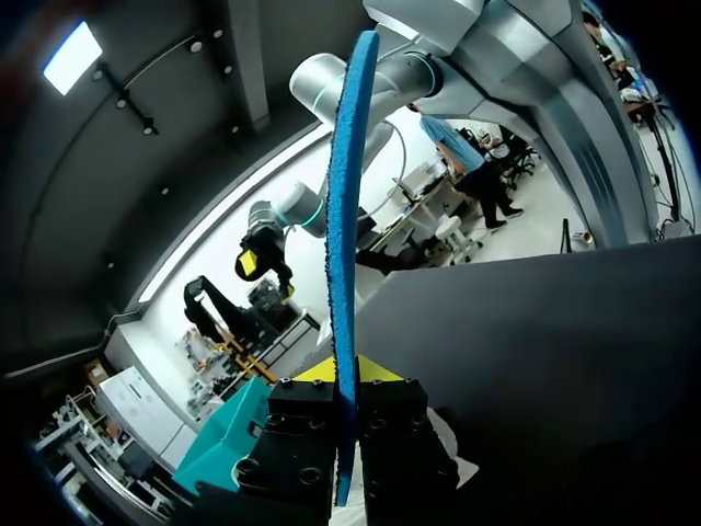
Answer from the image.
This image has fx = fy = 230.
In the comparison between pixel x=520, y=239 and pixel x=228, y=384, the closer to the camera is pixel x=520, y=239.
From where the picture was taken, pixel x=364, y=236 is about three hundred sixteen centimetres away.
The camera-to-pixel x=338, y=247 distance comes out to seven centimetres.
